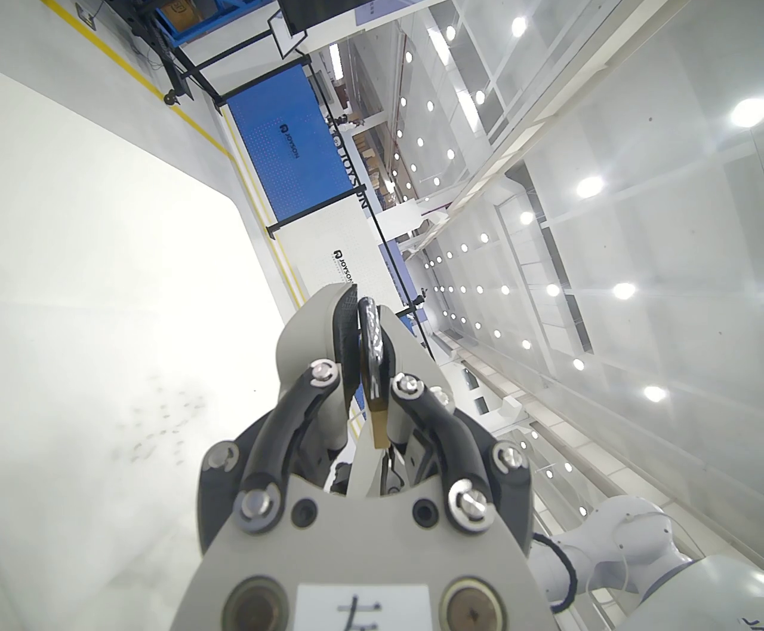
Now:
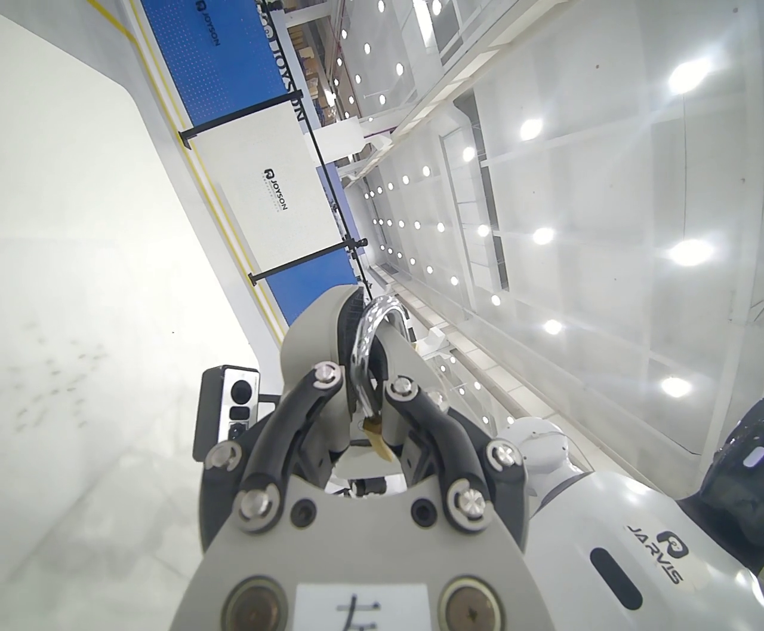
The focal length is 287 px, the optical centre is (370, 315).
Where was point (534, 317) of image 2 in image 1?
[629, 383]
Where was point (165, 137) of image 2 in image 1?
[255, 232]
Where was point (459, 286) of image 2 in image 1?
[533, 350]
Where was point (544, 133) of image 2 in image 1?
[605, 189]
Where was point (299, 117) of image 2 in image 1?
[363, 205]
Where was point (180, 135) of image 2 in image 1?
[267, 229]
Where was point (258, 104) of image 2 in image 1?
[329, 199]
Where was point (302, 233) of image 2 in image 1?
hidden
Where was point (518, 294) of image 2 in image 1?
[606, 357]
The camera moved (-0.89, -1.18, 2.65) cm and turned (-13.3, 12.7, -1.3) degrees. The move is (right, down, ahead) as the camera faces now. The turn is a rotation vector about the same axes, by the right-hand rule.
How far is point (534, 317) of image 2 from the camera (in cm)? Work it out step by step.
In image 1: (629, 383)
Lens distortion: too large to triangulate
Depth by eye: about 498.8 cm
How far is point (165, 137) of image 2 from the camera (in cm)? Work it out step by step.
In image 1: (255, 232)
Lens distortion: too large to triangulate
Depth by eye: about 213.9 cm
